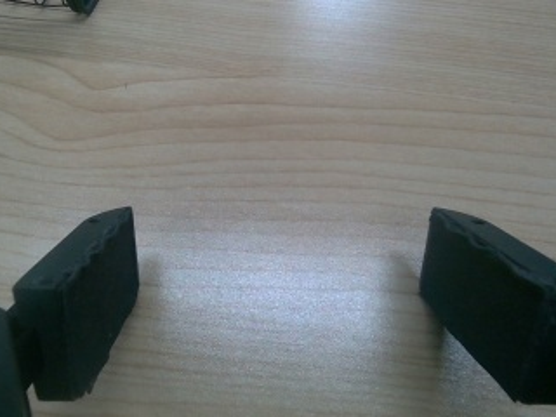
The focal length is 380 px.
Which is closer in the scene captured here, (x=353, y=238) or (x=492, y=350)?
(x=492, y=350)

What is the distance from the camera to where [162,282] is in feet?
0.35

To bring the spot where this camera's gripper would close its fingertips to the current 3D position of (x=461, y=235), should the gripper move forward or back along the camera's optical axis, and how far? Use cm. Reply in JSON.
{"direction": "back", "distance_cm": 3.3}

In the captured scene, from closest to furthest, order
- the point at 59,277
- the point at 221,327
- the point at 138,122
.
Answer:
the point at 59,277 < the point at 221,327 < the point at 138,122

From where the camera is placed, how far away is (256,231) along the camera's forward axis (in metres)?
0.12

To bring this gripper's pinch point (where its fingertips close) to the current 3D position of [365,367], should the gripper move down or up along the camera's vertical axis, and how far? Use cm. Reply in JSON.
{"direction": "down", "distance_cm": 3.5}

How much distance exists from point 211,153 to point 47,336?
8.1 centimetres

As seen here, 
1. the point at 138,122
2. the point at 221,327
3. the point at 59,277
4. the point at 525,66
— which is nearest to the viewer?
the point at 59,277

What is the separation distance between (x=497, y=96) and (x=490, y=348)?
0.381 ft

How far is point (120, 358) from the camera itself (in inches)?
3.77

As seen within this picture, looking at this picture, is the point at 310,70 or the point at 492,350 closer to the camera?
the point at 492,350

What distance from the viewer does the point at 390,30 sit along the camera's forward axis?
0.17 m

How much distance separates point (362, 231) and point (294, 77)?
68 mm

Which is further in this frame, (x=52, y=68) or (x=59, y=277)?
(x=52, y=68)

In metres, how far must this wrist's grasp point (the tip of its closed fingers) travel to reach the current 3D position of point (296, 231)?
0.008

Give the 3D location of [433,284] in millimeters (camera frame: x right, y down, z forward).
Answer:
(36, 17, 90)

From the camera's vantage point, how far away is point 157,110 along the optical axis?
13.5 centimetres

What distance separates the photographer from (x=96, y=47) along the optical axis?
148 millimetres

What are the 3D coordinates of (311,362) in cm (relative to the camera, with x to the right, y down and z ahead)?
(0.9, 4.0, 10.0)

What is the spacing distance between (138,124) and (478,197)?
119mm

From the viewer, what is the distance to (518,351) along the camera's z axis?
0.07 metres

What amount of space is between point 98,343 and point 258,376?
0.04 m

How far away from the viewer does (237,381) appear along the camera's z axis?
9.6cm

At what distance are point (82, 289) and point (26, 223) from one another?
64 mm

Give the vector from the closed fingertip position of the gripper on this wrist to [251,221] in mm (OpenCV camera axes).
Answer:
(-8, -2, 5)

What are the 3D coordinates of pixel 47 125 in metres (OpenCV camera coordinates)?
(-0.082, -0.029, 0.128)

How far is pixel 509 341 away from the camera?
0.07 meters
